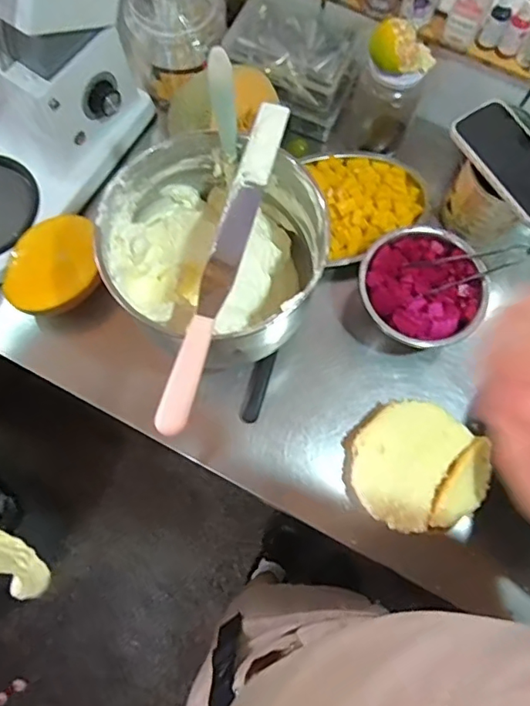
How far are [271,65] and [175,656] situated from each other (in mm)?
1274

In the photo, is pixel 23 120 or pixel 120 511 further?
pixel 120 511

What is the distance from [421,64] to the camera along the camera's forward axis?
0.646 metres

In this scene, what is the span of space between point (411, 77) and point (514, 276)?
12.80 inches

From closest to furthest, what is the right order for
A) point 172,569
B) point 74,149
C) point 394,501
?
point 394,501, point 74,149, point 172,569

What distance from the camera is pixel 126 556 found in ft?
4.469

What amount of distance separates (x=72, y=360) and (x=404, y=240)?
45.1cm

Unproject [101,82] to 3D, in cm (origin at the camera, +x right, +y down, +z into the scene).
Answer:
(-21.5, -35.6, 69.7)

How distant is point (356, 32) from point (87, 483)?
3.906 ft

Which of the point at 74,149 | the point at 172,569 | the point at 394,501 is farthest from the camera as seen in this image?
the point at 172,569

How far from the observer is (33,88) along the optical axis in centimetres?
63.3

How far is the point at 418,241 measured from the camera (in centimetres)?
68.8

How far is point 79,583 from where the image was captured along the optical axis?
130.4 cm

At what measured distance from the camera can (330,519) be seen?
0.658 m

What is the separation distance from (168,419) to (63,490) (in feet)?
3.515

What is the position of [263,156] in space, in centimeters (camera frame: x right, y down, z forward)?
(-0.2, -19.9, 54.0)

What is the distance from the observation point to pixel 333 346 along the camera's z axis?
2.350 feet

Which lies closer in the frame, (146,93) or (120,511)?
(146,93)

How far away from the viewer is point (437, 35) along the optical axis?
687 millimetres

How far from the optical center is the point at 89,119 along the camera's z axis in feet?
2.337

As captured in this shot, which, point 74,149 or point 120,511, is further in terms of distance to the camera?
point 120,511

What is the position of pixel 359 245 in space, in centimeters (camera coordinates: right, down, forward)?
(12.6, -14.4, 72.5)

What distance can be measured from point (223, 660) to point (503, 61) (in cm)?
77.1
